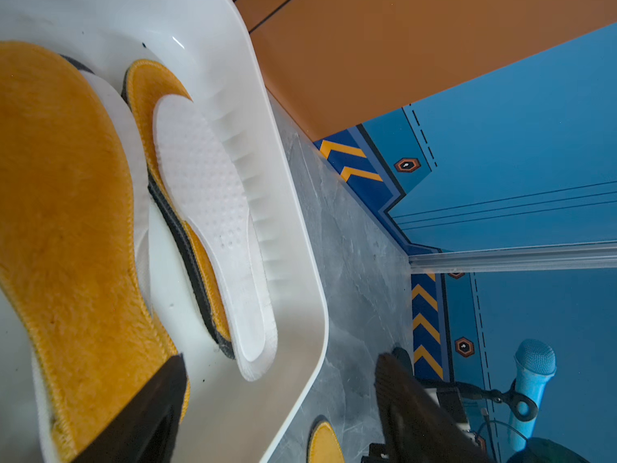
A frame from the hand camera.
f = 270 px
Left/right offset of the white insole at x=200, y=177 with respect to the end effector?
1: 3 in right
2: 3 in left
2
